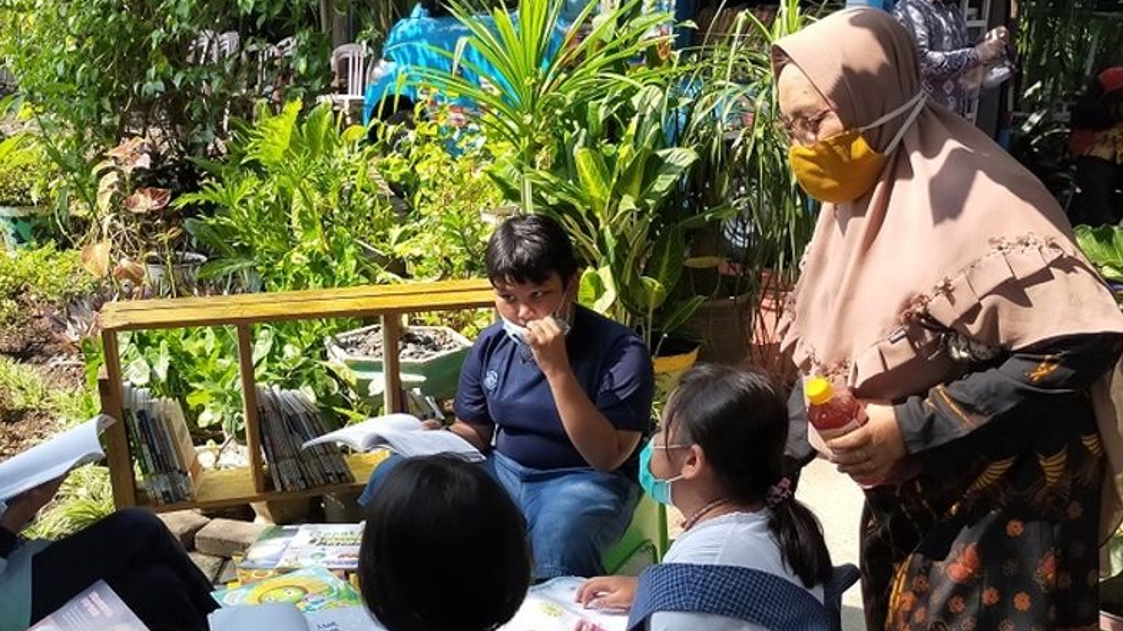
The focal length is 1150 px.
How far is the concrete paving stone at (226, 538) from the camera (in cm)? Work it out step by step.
Edges: (195, 533), (256, 540)
True size ~ 17.7 cm
Apparent size = sqrt((256 - 195)**2 + (540 - 533)**2) = 61 px
Distance = focal length * true size / apparent size = 1150 * 17.7 / 61 = 333.7 cm
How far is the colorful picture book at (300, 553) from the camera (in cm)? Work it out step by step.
Edges: (246, 551), (359, 547)
True size ~ 25.1 cm
Apparent size = sqrt((359 - 246)**2 + (551 - 547)**2) = 113 px
Distance = focal length * true size / apparent size = 1150 * 25.1 / 113 = 255.4 cm
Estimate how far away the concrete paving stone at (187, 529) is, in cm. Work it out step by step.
Edges: (156, 513), (195, 538)
True size ~ 13.6 cm
Apparent size = sqrt((195 - 156)**2 + (538 - 513)**2) = 46 px
Distance = focal length * true size / apparent size = 1150 * 13.6 / 46 = 340.0 cm
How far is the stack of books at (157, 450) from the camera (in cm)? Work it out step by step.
Edges: (130, 383), (167, 504)
True size ~ 33.4 cm
Apparent size = sqrt((167 - 130)**2 + (504 - 383)**2) = 127 px
Distance = focal length * true size / apparent size = 1150 * 33.4 / 127 = 302.4 cm
